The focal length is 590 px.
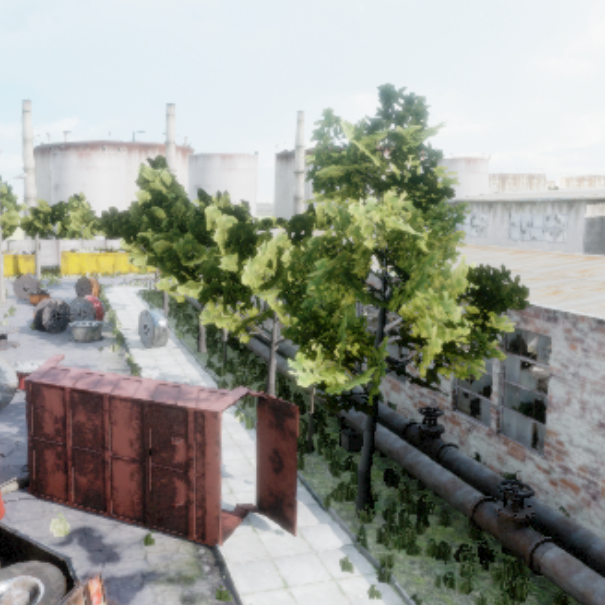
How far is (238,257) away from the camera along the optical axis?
1952 centimetres

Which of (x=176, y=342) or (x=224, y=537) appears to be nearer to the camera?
(x=224, y=537)

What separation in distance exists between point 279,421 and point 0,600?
7547 mm

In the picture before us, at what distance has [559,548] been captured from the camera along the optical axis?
466 inches

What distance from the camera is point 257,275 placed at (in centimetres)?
1897

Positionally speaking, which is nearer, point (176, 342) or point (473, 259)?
point (473, 259)

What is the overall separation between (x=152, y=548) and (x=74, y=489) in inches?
109

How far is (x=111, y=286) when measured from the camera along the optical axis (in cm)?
5375

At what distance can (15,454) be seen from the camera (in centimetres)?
1700

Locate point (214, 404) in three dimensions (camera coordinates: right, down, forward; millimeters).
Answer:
(-2004, 2252, 12949)

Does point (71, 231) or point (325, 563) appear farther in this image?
point (71, 231)

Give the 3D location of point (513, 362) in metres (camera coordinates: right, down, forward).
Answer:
(6.92, 2.00, 21.58)

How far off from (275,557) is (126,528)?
3576 millimetres

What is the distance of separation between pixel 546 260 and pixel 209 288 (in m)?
11.8

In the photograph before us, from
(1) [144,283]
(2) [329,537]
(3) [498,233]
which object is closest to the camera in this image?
(2) [329,537]

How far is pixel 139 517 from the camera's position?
13630 millimetres

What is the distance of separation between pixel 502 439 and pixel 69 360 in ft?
65.0

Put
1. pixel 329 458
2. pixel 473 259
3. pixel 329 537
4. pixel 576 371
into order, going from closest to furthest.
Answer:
pixel 329 537, pixel 576 371, pixel 329 458, pixel 473 259

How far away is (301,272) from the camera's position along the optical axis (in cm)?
1401

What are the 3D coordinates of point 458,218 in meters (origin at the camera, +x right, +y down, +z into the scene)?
(3.03, -1.72, 12.59)

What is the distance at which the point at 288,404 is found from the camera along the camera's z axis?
1340 cm

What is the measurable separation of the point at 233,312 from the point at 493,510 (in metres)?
10.5

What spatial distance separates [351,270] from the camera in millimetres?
13661
